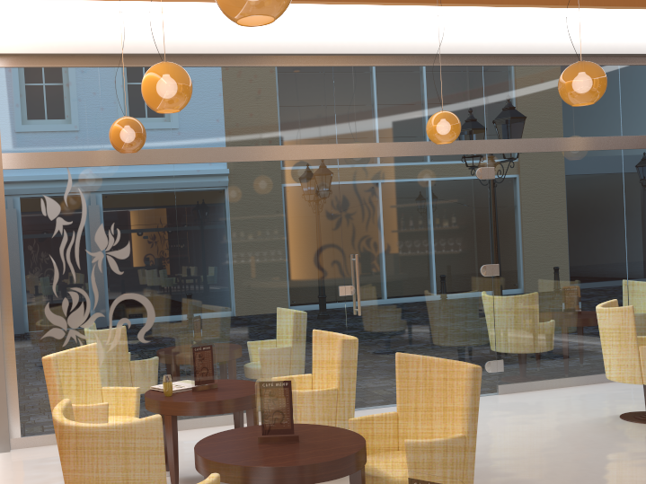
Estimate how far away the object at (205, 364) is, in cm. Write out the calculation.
Edges: (202, 345), (205, 390)
Actual size ≈ 32.1 cm
Apparent size = √((205 - 202)² + (390 - 345)²) = 45 px
Focal length ≈ 800 px
Depth = focal length × actual size / apparent size = 800 × 32.1 / 45 = 570.7 cm
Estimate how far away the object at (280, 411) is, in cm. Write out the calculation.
Edges: (277, 380), (279, 441)
Actual size ≈ 31.2 cm
Apparent size = √((279 - 277)² + (441 - 380)²) = 61 px
Depth = focal length × actual size / apparent size = 800 × 31.2 / 61 = 409.2 cm
